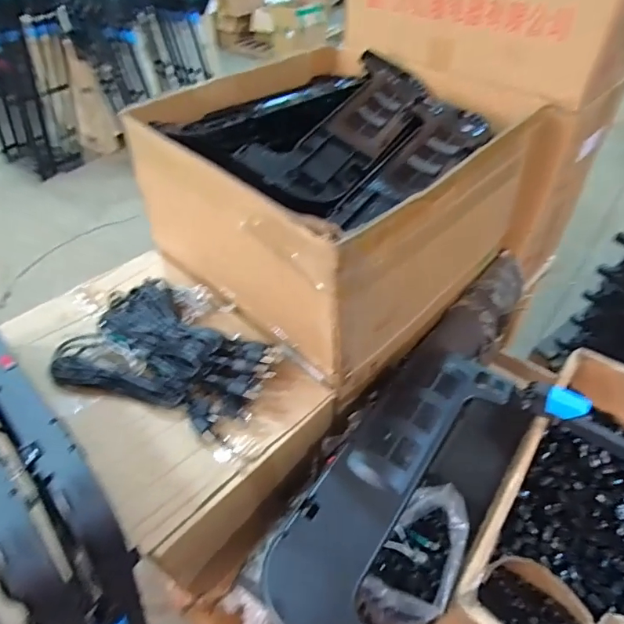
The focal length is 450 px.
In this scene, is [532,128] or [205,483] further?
[532,128]

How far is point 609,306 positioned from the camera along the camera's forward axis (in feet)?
5.107

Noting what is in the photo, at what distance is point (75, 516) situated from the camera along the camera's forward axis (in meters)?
0.480

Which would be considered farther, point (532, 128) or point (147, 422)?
point (532, 128)

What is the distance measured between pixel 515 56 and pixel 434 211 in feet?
1.372

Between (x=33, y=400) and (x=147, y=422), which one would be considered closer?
(x=33, y=400)

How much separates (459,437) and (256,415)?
499 mm

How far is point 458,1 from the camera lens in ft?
2.738

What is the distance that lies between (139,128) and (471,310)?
69.5 centimetres

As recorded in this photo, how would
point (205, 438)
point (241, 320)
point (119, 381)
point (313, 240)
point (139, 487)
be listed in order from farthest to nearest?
point (241, 320) > point (119, 381) > point (205, 438) > point (139, 487) > point (313, 240)

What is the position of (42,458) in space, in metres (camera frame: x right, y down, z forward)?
(-0.302, 0.165, 0.506)

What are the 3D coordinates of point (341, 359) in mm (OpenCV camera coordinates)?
(43, 70, 666)

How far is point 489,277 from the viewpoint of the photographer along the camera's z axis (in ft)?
3.202

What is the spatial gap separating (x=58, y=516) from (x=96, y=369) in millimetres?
334

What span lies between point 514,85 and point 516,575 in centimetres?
85.7

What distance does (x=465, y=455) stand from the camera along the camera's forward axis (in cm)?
95.7

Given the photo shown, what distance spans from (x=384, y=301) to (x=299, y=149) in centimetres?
28.7

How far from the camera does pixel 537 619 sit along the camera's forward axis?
66.0 cm

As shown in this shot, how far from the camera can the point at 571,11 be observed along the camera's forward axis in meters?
0.740

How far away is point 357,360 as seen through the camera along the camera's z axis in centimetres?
69.5

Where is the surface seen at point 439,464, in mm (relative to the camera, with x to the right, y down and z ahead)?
(272, 325, 962)

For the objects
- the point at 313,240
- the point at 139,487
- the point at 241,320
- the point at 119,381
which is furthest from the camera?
the point at 241,320

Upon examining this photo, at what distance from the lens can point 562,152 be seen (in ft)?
2.915
